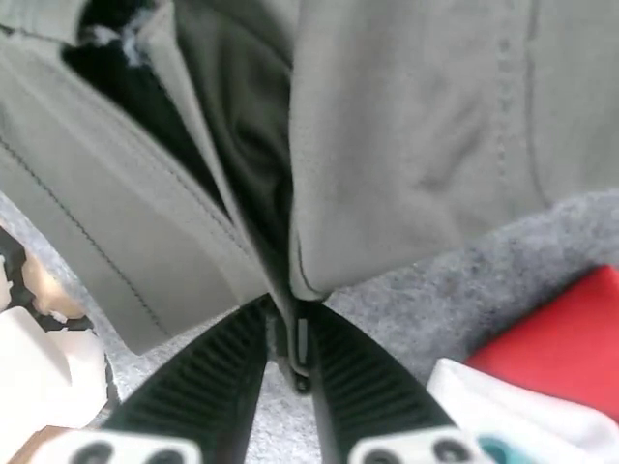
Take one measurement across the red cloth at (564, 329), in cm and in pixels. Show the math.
Physical size ~ 3.3 cm
Edge pixels: (542, 393), (582, 280)
Size in the image = sqrt((582 - 542)**2 + (393 - 280)**2) = 120 px
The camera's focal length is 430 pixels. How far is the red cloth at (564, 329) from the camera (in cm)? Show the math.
Depth = focal length * physical size / size in the image = 430 * 3.3 / 120 = 11.8 cm
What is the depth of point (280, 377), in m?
0.18
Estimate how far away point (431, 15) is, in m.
0.09
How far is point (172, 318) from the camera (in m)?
0.16
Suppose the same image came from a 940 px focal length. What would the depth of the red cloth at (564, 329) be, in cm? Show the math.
Depth = focal length * physical size / size in the image = 940 * 3.3 / 120 = 25.9 cm
